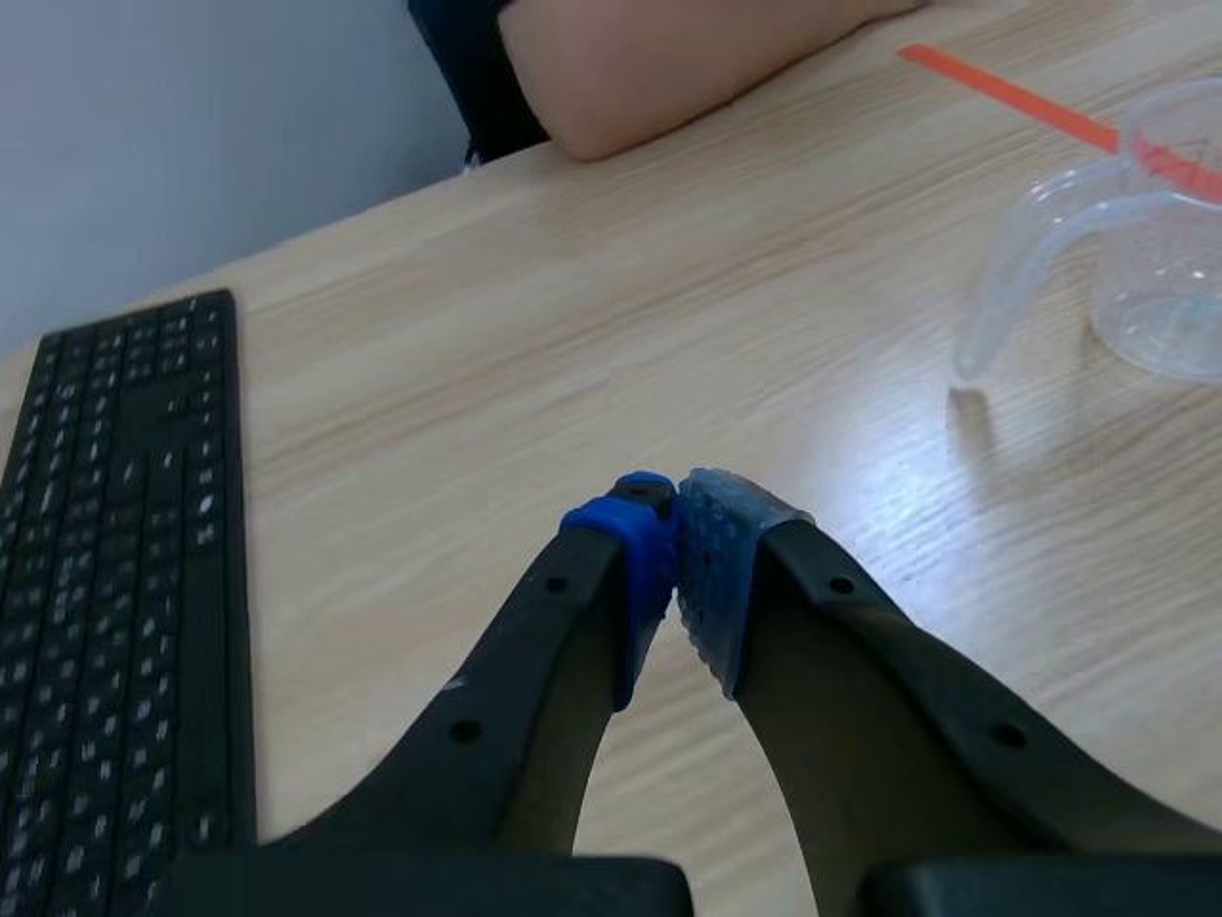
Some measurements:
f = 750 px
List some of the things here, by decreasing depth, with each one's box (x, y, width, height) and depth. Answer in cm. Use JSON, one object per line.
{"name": "black keyboard", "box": [0, 292, 254, 625], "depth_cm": 26.9}
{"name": "clear plastic cup", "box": [955, 78, 267, 304], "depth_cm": 24.8}

